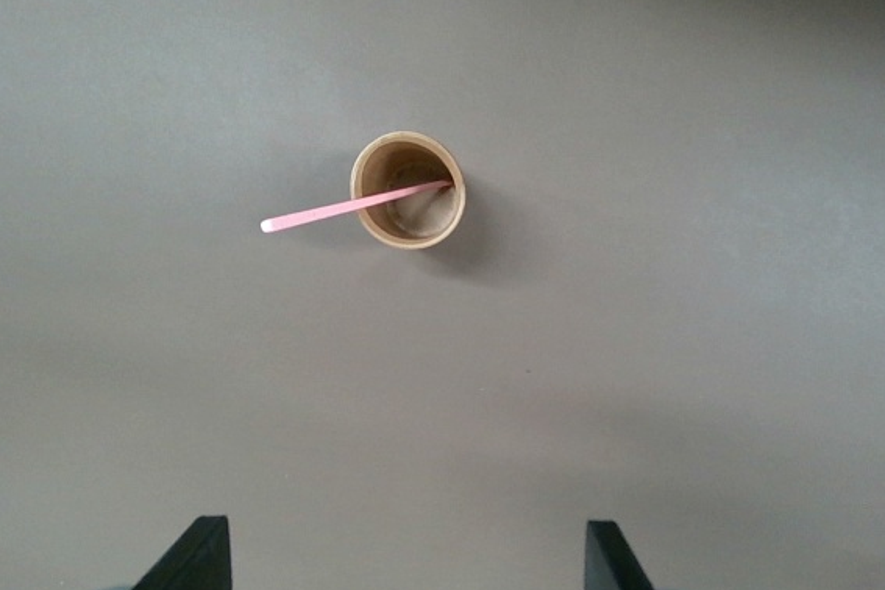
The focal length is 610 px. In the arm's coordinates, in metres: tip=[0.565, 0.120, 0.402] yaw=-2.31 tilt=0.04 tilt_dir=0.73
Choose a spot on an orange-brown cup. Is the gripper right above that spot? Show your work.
Orange-brown cup: at (409, 220)
Where the gripper would land: (454, 330)
Error right in the picture ≈ -0.039 m
Error up in the picture ≈ 0.101 m
Picture right, in the arm's axes = (cos(yaw), sin(yaw)) = (cos(-2.31), sin(-2.31)) = (-0.674, -0.739)
Picture up, in the arm's axes = (-sin(yaw), cos(yaw)) = (0.739, -0.674)
Move = error right × picture right + error up × picture up = -0.039 × (-0.674, -0.739) + 0.101 × (0.739, -0.674) = (0.101, -0.039) m
Target = tip + move = (0.565, 0.120) + (0.101, -0.039) = (0.666, 0.081) m
Length of the move = √(0.101² + (-0.039)²) = 0.108 m
Lined up (within 0.02 m)? 0.108 ≥ 0.02, so no
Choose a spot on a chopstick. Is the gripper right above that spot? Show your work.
Chopstick: at (348, 206)
Where the gripper would land: (454, 330)
Error right in the picture ≈ -0.066 m
Error up in the picture ≈ 0.105 m
Picture right, in the arm's axes = (cos(yaw), sin(yaw)) = (cos(-2.31), sin(-2.31)) = (-0.674, -0.739)
Picture up, in the arm's axes = (-sin(yaw), cos(yaw)) = (0.739, -0.674)
Move = error right × picture right + error up × picture up = -0.066 × (-0.674, -0.739) + 0.105 × (0.739, -0.674) = (0.122, -0.022) m
Target = tip + move = (0.565, 0.120) + (0.122, -0.022) = (0.687, 0.098) m
Length of the move = √(0.122² + (-0.022)²) = 0.124 m
Lined up (within 0.02 m)? 0.124 ≥ 0.02, so no
